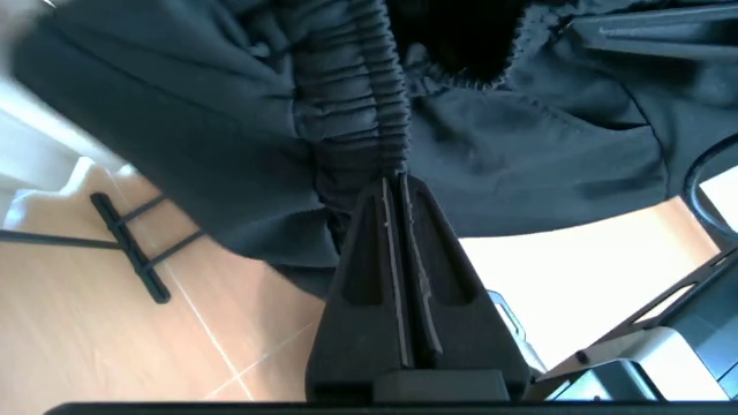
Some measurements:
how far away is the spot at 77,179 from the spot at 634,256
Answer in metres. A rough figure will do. approximately 1.90 m
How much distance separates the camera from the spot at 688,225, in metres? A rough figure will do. approximately 1.37 m
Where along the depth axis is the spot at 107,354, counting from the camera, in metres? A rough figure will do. approximately 1.10 m
